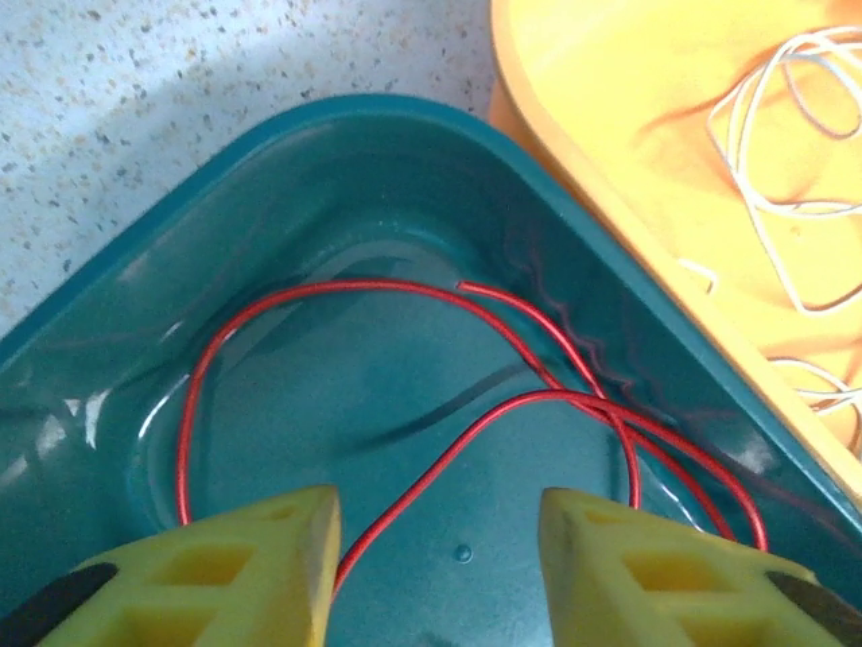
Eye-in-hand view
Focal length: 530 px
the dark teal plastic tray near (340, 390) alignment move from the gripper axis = 3 cm left, 3 cm down
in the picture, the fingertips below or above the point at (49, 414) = below
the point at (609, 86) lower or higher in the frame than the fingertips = higher
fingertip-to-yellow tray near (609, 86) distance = 16 cm
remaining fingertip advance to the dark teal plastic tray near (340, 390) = 8 cm
